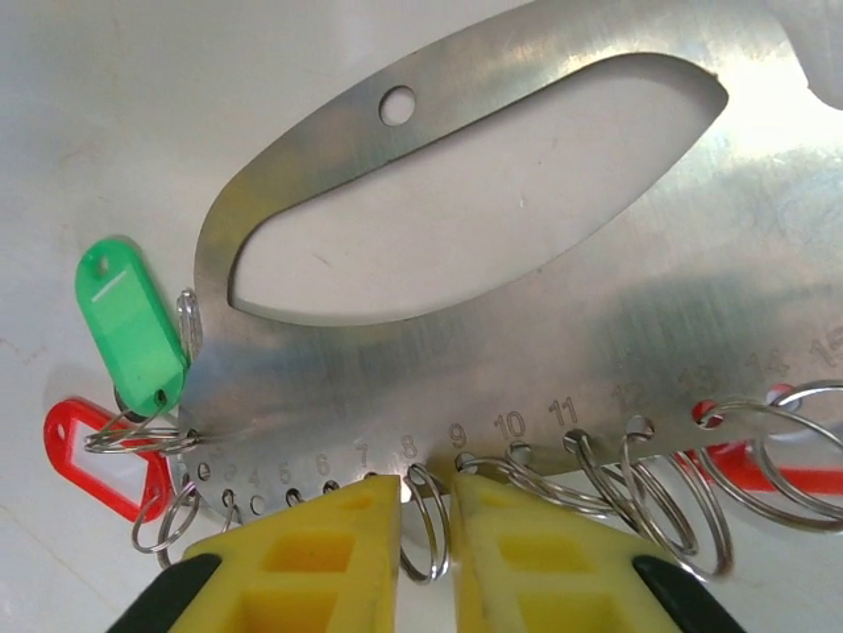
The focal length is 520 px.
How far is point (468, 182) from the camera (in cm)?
10.1
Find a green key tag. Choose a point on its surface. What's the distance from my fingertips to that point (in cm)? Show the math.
Where the fingertips would meet: at (426, 501), depth ≈ 9.4 cm
Green key tag: at (121, 306), depth ≈ 13.1 cm
Ahead = object depth − fingertip depth = 13.1 − 9.4 = 3.7 cm
Right of the fingertips ≈ -7.7 cm
Down from the fingertips ≈ -3.6 cm
Distance = √(ahead² + right² + down²) = √(3.7² + (-7.7)² + (-3.6)²) = 9.3 cm
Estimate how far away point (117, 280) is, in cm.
13.1
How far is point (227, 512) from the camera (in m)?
0.12
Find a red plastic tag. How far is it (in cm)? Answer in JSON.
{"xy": [133, 480], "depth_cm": 13.7}
